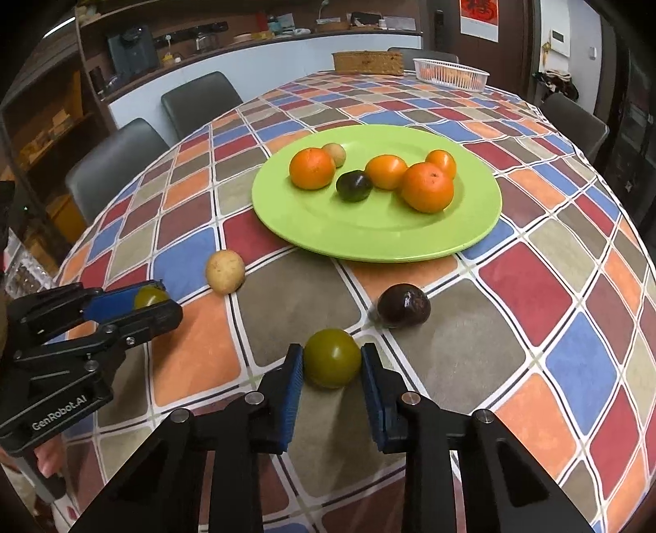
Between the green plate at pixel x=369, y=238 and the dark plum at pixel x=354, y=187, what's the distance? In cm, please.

about 5.2 centimeters

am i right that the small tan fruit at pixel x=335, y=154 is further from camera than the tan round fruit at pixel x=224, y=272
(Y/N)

Y

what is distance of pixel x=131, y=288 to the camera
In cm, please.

about 12.4 centimeters

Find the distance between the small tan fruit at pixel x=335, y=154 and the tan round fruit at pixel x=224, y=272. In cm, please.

about 14.9 centimeters

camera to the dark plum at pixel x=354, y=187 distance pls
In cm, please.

about 18.3 centimeters

